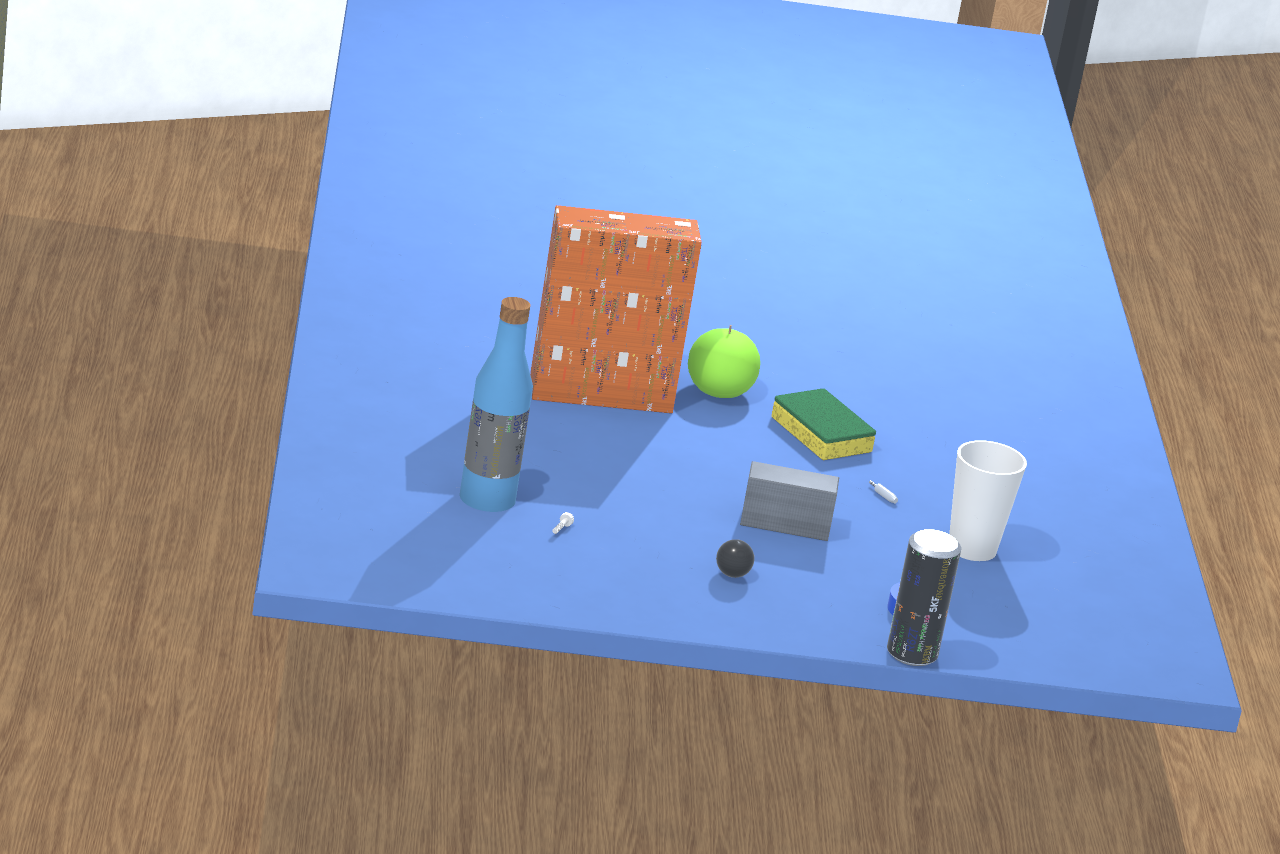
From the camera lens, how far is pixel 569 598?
12.403 feet

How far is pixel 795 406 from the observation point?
4175mm

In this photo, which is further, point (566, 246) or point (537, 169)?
point (537, 169)

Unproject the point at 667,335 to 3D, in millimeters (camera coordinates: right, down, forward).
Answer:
(31, -102, 4128)

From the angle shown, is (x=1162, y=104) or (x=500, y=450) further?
(x=1162, y=104)

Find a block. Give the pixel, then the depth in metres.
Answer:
(789, 501), 3.949 metres

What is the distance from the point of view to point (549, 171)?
15.479ft

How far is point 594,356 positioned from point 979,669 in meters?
0.625

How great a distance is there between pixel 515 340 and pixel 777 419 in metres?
0.459

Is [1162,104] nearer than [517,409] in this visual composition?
No

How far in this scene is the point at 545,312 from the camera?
161.58 inches

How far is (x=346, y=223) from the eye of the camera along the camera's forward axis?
14.739 ft

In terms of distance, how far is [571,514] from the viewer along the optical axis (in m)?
3.908

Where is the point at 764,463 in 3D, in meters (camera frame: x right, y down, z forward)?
(0.133, 0.039, 3.974)

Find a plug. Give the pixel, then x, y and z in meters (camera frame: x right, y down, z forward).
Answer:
[884, 492], at (0.267, 0.072, 4.067)

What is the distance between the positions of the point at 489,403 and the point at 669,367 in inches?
13.68

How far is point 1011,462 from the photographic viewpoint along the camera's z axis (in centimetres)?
397.4

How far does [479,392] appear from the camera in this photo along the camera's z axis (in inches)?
152.14

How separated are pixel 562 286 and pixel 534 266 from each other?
1.237 ft
